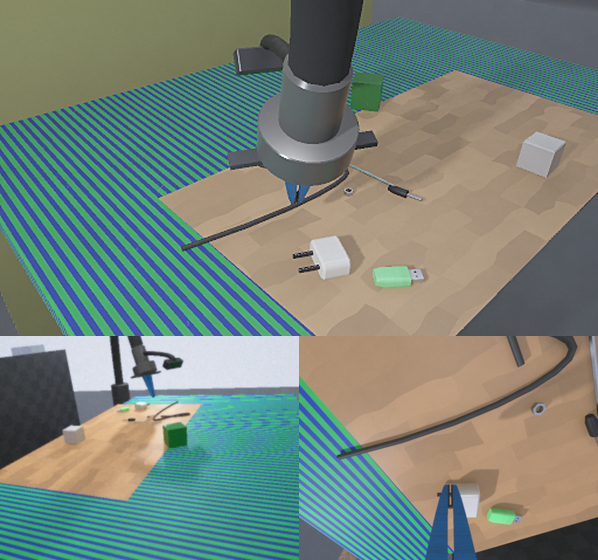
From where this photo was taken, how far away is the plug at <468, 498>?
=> 15.9 centimetres
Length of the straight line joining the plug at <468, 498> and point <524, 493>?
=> 7.4 centimetres
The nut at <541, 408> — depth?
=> 13.4 centimetres
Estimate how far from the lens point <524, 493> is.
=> 18.5 centimetres
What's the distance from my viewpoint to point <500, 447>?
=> 15.4 centimetres
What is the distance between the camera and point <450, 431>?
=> 14.5 centimetres
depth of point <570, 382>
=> 12.6 centimetres
